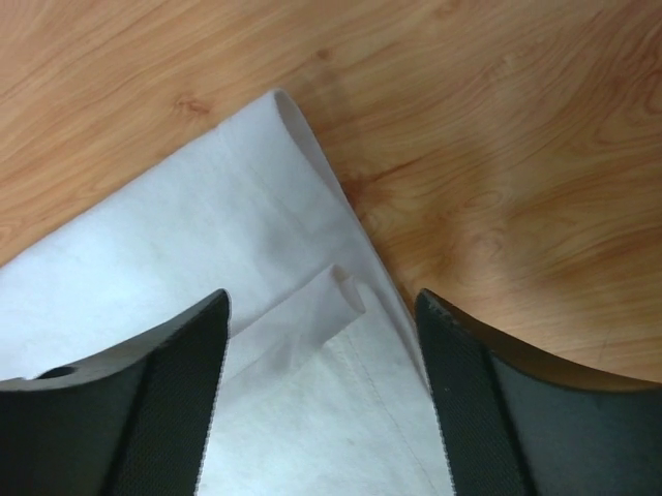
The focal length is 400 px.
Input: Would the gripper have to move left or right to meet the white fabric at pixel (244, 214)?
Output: left
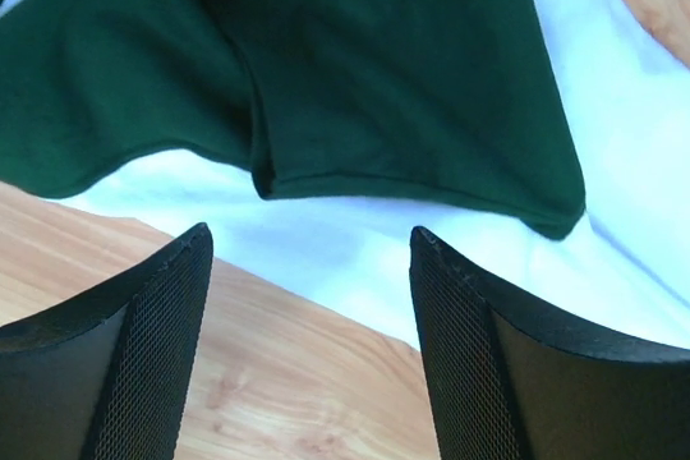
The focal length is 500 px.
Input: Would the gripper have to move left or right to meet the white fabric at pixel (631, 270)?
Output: right
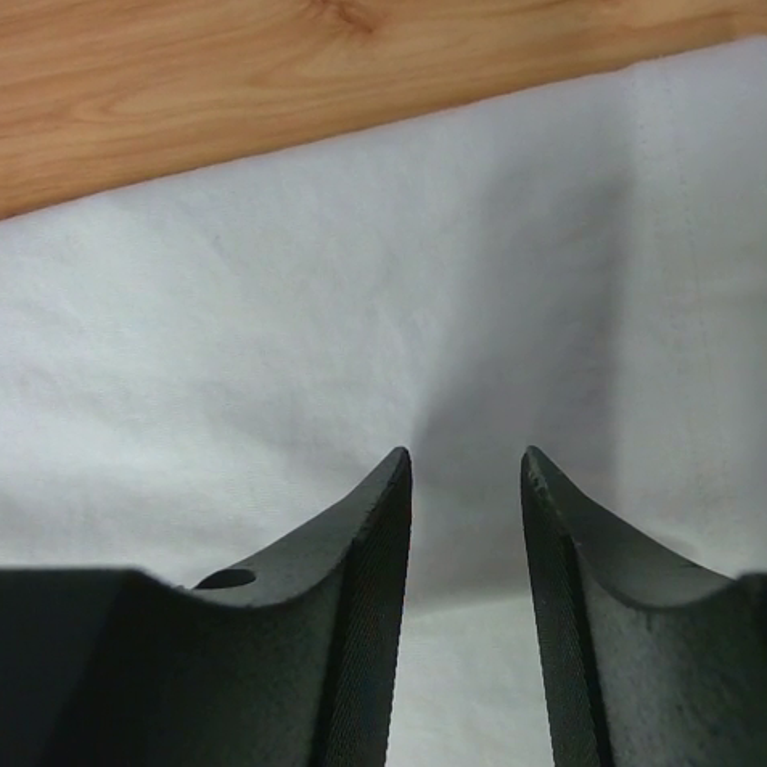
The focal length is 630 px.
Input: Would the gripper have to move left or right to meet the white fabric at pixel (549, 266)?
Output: right
